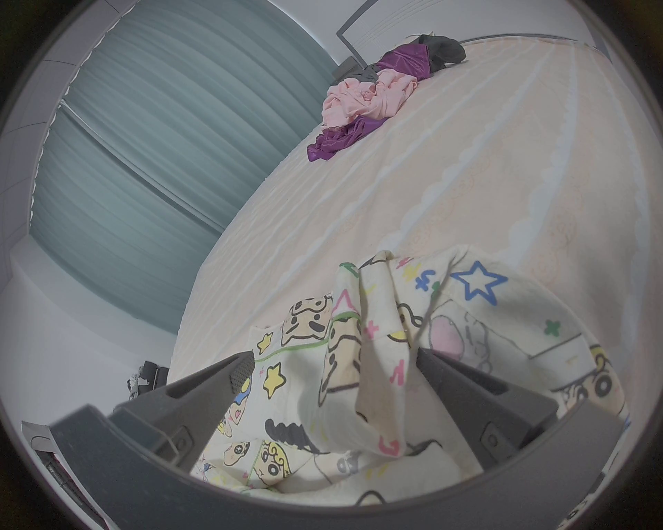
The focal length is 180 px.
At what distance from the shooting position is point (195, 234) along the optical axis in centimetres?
136.5

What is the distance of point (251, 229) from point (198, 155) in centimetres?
124.6

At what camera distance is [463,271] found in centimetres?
8.3

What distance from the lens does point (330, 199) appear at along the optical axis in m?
0.239

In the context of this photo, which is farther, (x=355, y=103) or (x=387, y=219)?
(x=355, y=103)

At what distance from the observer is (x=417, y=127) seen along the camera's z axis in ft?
0.639

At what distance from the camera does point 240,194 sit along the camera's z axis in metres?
1.337

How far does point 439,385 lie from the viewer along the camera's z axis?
0.065m

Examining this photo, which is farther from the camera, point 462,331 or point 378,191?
point 378,191

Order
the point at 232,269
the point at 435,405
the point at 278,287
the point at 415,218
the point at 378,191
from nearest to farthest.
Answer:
the point at 435,405 → the point at 415,218 → the point at 378,191 → the point at 278,287 → the point at 232,269

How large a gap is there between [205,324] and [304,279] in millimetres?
360

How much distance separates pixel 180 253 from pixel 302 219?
179.9 cm

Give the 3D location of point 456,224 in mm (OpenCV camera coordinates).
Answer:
(85, -28, 104)

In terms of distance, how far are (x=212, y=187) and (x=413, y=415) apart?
1.691m

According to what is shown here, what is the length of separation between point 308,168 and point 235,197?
1220mm

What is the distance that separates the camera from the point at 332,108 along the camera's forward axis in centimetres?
36.3

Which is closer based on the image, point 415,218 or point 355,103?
point 415,218

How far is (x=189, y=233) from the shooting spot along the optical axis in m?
1.336

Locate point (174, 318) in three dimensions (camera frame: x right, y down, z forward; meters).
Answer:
(-1.917, 0.639, 1.670)

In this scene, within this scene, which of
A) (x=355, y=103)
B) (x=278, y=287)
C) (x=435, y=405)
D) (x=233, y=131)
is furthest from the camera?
(x=233, y=131)

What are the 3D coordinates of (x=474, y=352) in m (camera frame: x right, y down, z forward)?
(0.068, 0.041, 0.065)

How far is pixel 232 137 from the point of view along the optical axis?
3.548ft

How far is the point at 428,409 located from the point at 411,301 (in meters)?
0.058
